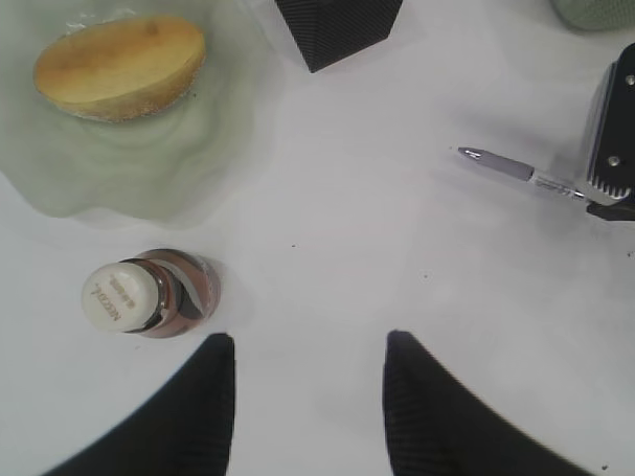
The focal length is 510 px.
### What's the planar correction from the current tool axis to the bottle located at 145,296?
Left 3.0 inches; down 1.7 inches

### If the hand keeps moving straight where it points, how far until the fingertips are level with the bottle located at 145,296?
About 4.5 inches

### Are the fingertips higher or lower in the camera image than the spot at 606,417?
Higher

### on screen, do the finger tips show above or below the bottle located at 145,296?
Below

